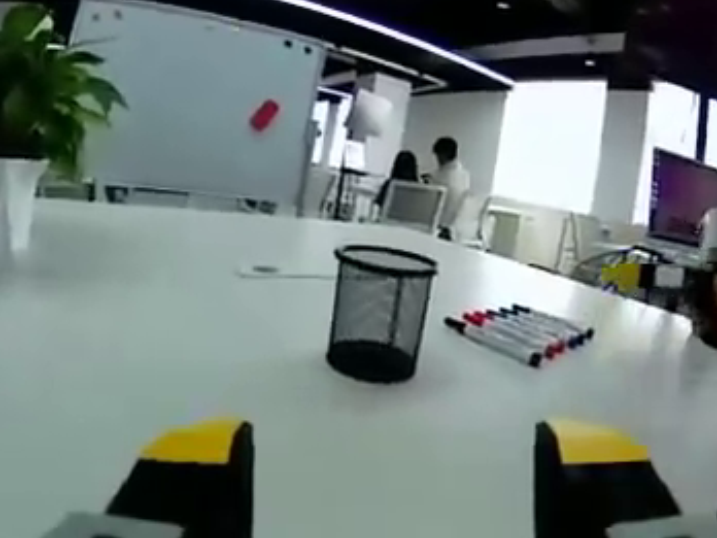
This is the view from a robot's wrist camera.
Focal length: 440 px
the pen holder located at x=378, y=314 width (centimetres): 7.6
